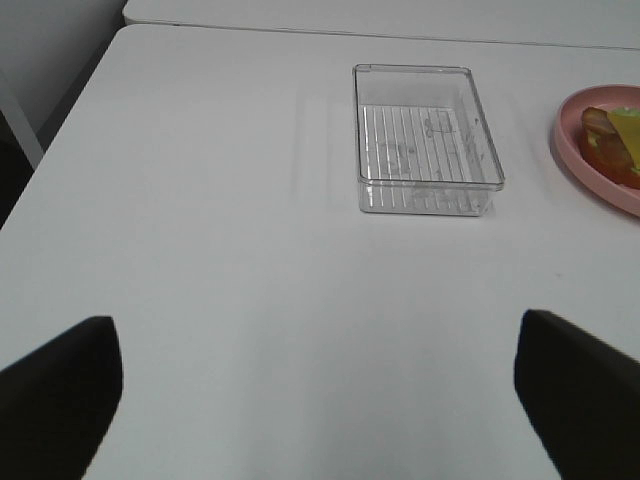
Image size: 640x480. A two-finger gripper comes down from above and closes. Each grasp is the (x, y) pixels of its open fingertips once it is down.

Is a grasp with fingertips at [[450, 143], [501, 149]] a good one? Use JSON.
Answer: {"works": true}

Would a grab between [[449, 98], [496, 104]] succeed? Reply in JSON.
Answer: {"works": false, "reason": "off_balance"}

